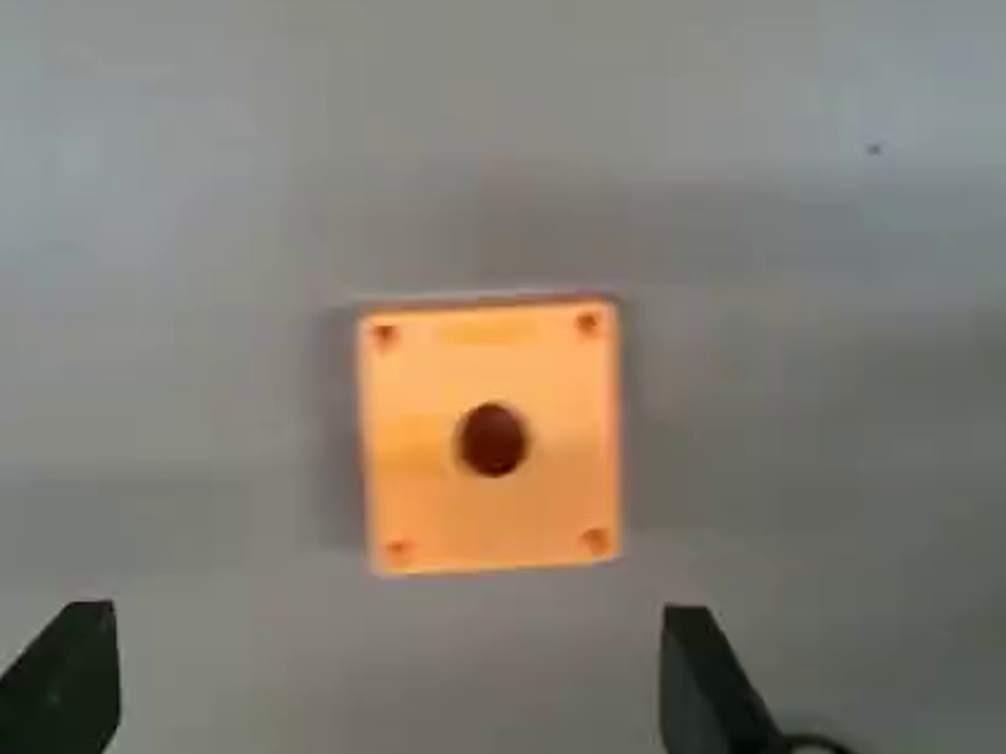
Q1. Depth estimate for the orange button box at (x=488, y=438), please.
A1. 27 centimeters

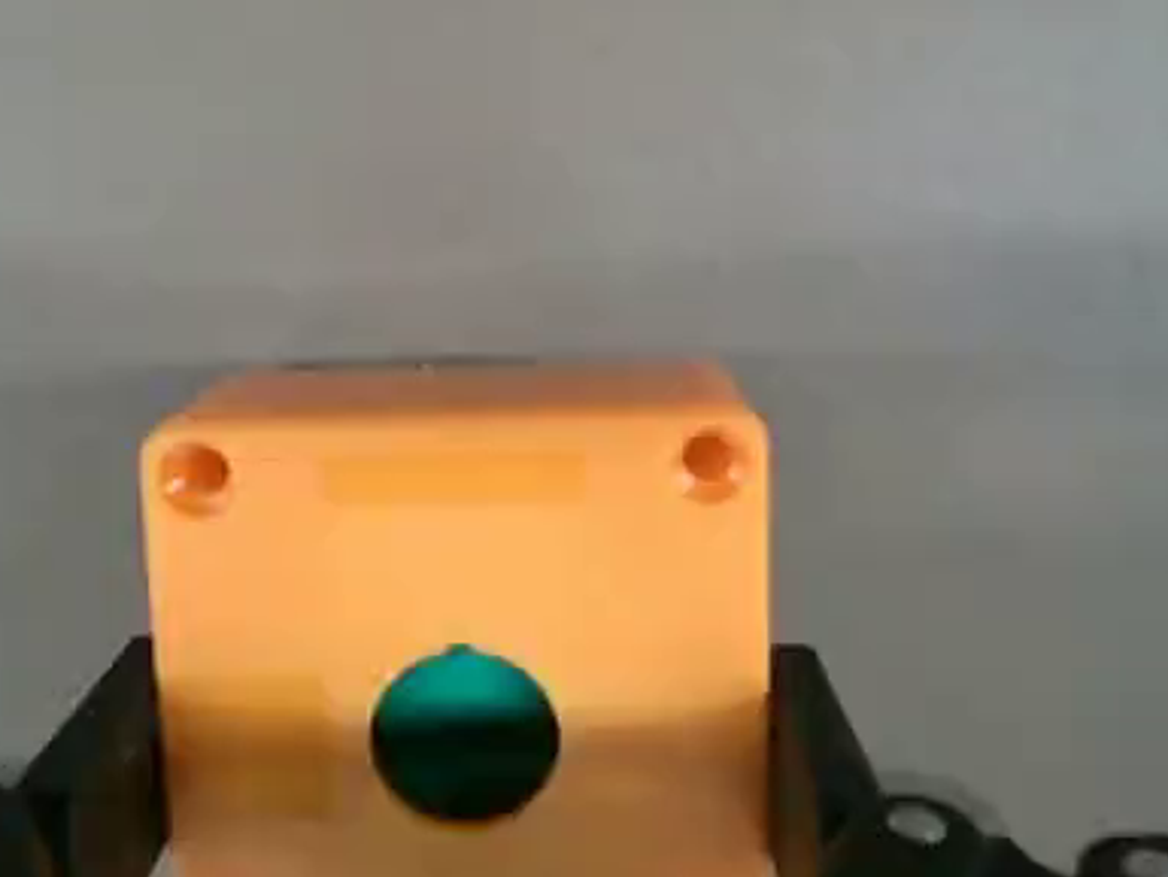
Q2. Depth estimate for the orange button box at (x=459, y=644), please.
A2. 13 centimeters

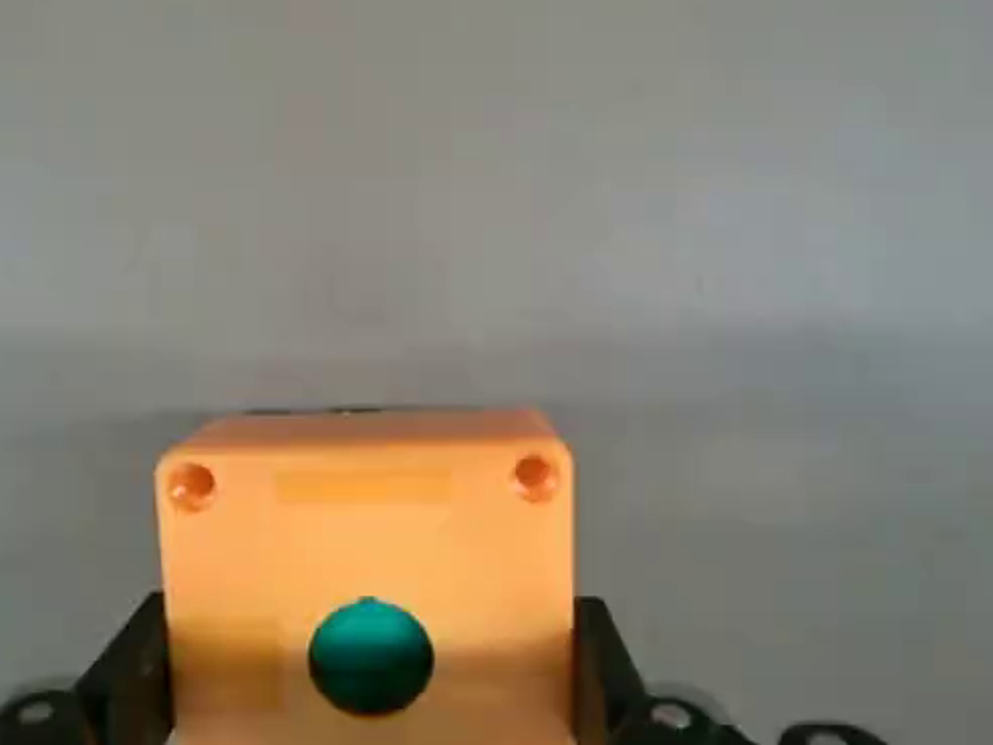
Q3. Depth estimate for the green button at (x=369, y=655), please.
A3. 14 centimeters

